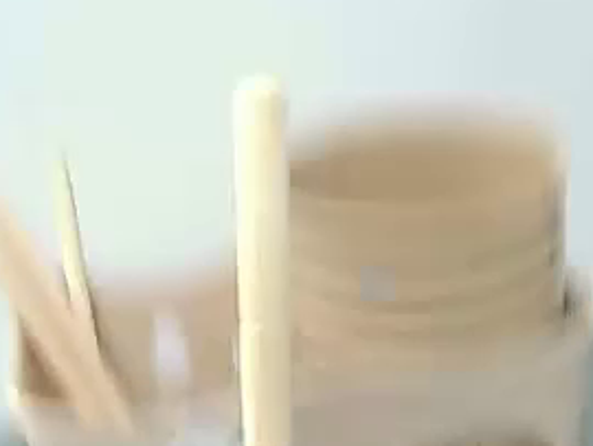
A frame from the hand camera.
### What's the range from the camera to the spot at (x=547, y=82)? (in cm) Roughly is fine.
53

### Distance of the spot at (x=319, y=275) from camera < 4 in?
No.

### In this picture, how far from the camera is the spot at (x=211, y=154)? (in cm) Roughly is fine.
50

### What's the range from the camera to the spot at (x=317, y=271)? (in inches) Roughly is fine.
9

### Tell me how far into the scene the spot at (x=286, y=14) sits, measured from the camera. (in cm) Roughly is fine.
48

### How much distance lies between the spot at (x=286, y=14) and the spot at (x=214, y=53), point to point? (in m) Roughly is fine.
0.04

